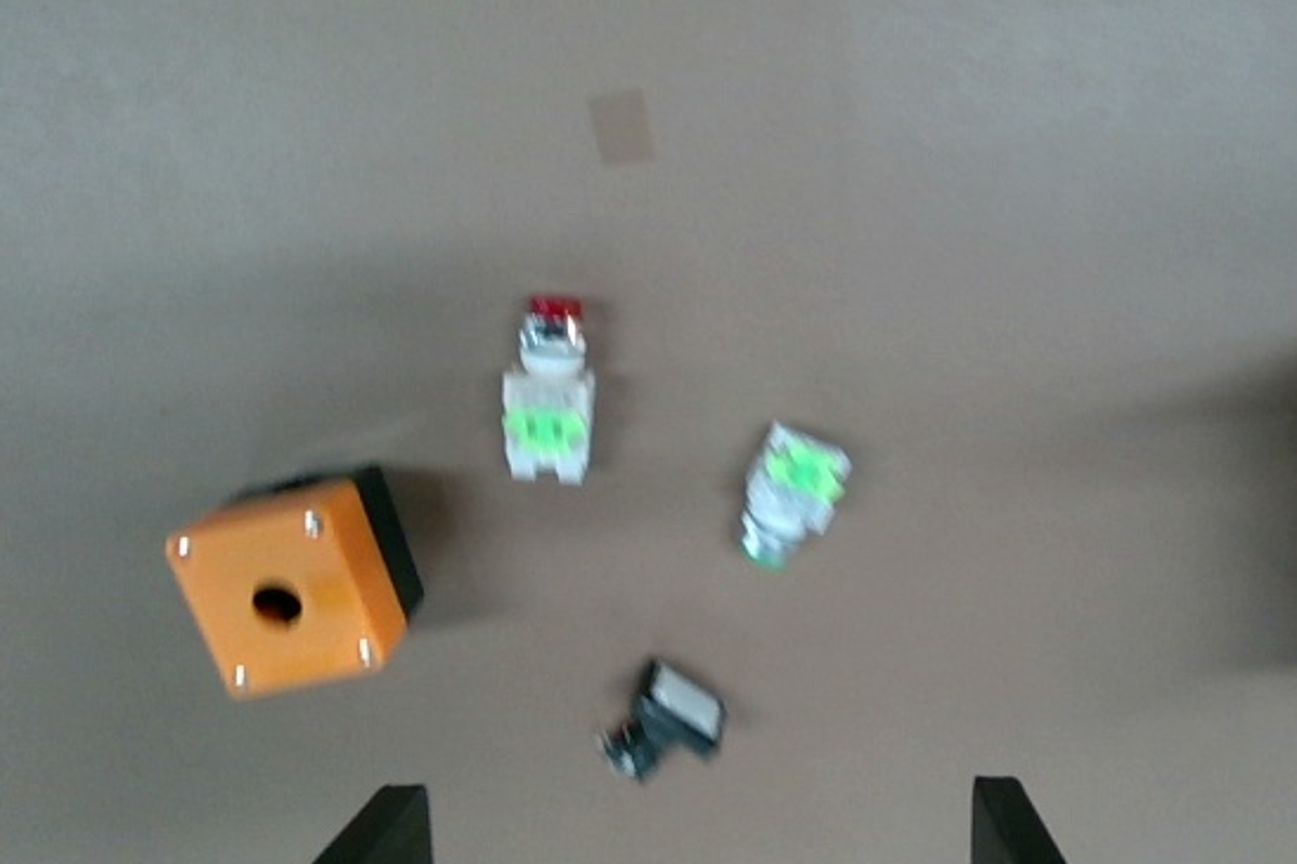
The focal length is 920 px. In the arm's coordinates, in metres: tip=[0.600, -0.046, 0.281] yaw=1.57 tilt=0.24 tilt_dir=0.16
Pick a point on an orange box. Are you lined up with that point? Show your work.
Orange box: at (292, 583)
Going straight down, the gripper lands at: (718, 391)
Offset right in the picture ≈ -0.184 m
Offset up in the picture ≈ -0.062 m
Picture right, in the arm's axes = (cos(yaw), sin(yaw)) = (cos(1.57), sin(1.57)) = (0.001, 1.000)
Picture up, in the arm's axes = (-sin(yaw), cos(yaw)) = (-1.000, 0.001)
Move = offset right · picture right + offset up · picture up = -0.184 · (0.001, 1.000) + (-0.062) · (-1.000, 0.001) = (0.062, -0.184) m
Goal = tip + move = (0.600, -0.046) + (0.062, -0.184) = (0.662, -0.230) m
Length of the move = √(0.062² + (-0.184)²) = 0.194 m
Lined up (within 0.02 m)? 0.194 ≥ 0.02, so no
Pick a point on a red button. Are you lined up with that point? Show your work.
Red button: at (555, 308)
Going straight down, the gripper lands at: (718, 391)
Offset right in the picture ≈ -0.071 m
Offset up in the picture ≈ 0.044 m
Picture right, in the arm's axes = (cos(yaw), sin(yaw)) = (cos(1.57), sin(1.57)) = (0.001, 1.000)
Picture up, in the arm's axes = (-sin(yaw), cos(yaw)) = (-1.000, 0.001)
Move = offset right · picture right + offset up · picture up = -0.071 · (0.001, 1.000) + 0.044 · (-1.000, 0.001) = (-0.044, -0.071) m
Goal = tip + move = (0.600, -0.046) + (-0.044, -0.071) = (0.556, -0.117) m
Length of the move = √((-0.044)² + (-0.071)²) = 0.084 m
Lined up (within 0.02 m)? 0.084 ≥ 0.02, so no
